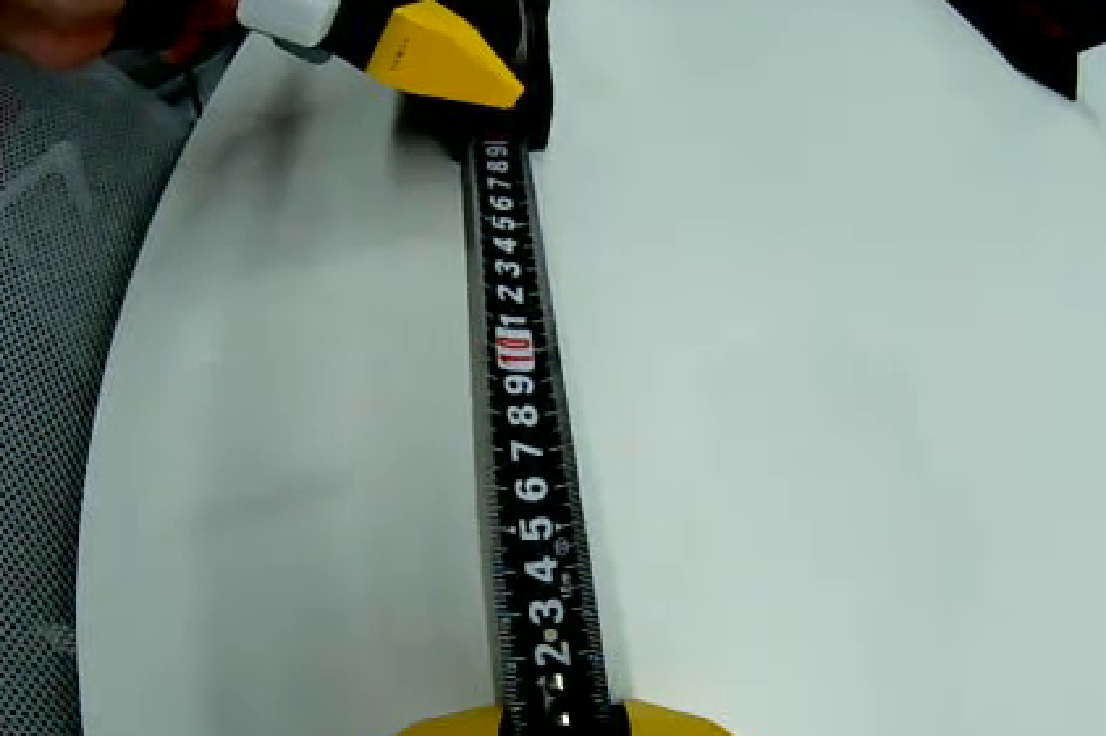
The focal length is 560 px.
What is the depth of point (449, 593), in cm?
13.4
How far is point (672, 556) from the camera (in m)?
0.135
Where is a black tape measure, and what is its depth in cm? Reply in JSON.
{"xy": [554, 695], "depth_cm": 10.5}
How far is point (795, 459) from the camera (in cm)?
14.3
